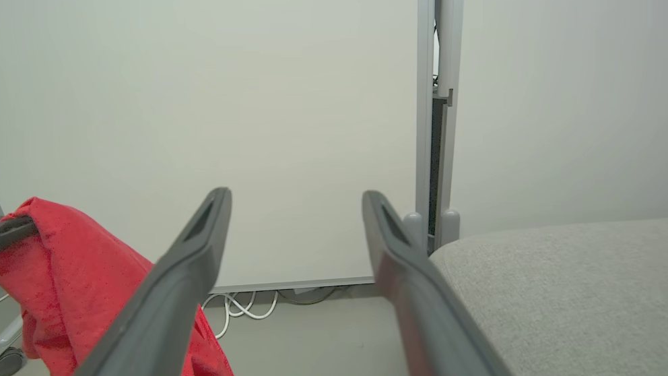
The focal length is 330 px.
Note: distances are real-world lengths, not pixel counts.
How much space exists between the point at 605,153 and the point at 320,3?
0.653 meters

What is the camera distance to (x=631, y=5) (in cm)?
60.8

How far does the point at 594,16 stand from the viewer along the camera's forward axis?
24.17 inches

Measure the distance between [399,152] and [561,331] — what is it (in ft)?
1.493

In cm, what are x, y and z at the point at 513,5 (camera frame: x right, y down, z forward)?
(31.7, -32.4, 60.2)

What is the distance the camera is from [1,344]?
0.650 meters

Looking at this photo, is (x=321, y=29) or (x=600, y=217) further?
(x=600, y=217)

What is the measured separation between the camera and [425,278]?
0.075 m

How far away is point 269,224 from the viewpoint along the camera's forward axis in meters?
0.747

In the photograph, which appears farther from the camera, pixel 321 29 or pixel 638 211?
pixel 638 211

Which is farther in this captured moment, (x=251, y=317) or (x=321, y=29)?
(x=251, y=317)

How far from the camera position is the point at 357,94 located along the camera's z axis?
0.651m

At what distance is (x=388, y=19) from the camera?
602mm

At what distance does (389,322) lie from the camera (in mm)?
789

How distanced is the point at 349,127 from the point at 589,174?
523 millimetres

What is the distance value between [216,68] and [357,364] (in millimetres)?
660

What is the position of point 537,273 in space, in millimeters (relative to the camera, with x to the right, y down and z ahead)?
(213, 90, 368)

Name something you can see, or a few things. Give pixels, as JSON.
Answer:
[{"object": "hanging cloth", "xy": [73, 266]}]
